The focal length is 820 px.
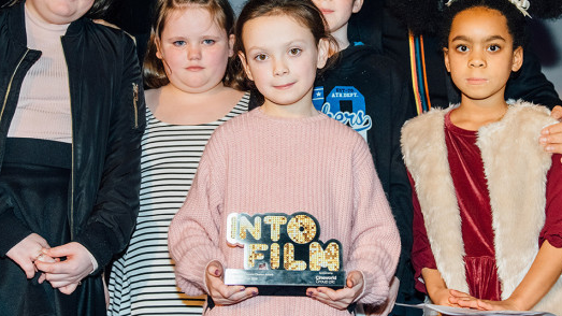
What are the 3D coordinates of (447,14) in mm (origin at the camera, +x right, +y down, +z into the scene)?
(474, -408, 2283)

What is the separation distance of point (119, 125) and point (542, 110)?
1134 millimetres

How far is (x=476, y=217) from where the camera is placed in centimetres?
210

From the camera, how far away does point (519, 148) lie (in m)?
2.06

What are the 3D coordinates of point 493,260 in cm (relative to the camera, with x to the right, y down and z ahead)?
(54, 26, 205)

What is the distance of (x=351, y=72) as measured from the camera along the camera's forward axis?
7.64 feet

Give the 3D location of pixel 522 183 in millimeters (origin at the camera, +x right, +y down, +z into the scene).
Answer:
(613, 65, 2035)

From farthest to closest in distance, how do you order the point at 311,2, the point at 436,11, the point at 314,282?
the point at 436,11, the point at 311,2, the point at 314,282

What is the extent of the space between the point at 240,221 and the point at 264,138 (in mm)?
273

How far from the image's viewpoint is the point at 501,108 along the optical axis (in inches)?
85.7

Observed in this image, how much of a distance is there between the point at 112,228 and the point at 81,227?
8 cm

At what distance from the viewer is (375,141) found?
224 centimetres

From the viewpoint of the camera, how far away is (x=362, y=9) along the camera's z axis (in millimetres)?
2671

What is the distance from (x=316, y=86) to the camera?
2.33 meters

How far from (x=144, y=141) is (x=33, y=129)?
0.32 metres

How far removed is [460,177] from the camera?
2133mm

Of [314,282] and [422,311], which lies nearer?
[314,282]

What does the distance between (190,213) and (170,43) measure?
2.30 feet

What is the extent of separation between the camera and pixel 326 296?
161 cm

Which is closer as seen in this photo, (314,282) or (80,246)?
(314,282)

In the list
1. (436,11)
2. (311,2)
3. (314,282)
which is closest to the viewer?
(314,282)

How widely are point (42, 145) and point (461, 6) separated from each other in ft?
3.87
